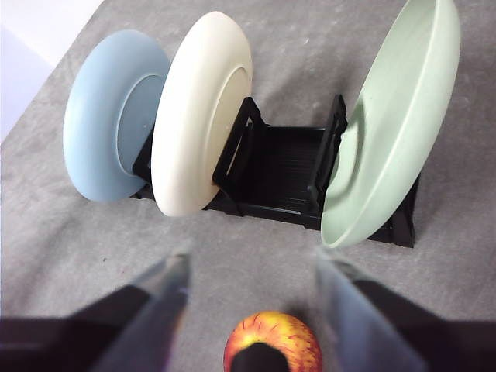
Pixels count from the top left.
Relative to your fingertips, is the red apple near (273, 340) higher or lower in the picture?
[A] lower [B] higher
A
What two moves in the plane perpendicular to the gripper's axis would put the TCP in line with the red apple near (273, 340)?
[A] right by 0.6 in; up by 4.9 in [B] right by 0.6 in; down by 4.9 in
B
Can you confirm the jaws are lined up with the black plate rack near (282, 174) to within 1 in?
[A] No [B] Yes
A
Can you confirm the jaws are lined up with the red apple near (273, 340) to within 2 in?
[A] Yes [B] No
B
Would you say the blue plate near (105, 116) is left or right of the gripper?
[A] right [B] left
B
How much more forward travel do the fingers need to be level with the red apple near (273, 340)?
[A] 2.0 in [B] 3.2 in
B
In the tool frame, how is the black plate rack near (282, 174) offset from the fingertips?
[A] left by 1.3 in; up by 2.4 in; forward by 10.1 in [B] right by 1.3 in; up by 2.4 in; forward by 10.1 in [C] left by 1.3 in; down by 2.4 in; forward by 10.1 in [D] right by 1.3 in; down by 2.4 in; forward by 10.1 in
D
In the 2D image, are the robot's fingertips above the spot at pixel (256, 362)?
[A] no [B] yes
B
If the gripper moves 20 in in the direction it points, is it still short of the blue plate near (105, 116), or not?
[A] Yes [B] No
B
